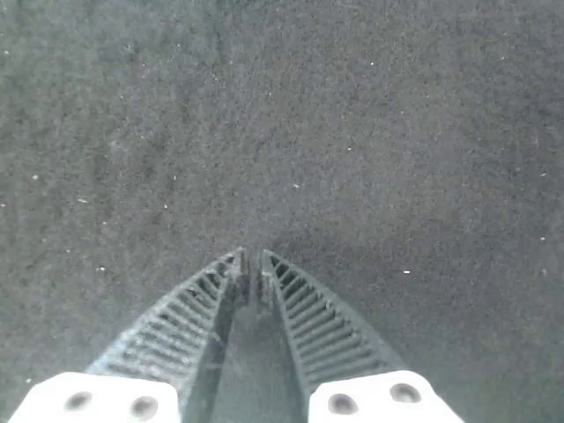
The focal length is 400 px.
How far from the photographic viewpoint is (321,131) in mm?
149

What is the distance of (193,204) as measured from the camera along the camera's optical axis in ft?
0.485

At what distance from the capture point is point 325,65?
15.0cm

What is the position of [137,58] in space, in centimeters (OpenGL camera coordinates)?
(-5.2, 5.6, -15.1)

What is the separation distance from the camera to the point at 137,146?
0.490 ft

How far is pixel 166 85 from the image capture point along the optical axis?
151 mm

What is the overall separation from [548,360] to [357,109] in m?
0.114

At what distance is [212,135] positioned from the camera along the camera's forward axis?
150 mm

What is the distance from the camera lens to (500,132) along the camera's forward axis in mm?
148

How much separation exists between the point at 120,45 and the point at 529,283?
0.572ft

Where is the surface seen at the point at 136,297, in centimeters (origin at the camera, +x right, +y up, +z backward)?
(-5.2, -3.3, -14.7)

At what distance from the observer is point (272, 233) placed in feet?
0.483

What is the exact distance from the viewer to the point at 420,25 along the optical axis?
0.150 m

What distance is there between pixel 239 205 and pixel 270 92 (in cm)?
4.4

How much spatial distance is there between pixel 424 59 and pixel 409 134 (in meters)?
0.029

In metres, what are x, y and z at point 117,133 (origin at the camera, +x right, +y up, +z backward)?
(-0.060, 0.028, -0.150)

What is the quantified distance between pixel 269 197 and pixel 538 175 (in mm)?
99

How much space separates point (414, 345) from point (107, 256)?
0.116 metres
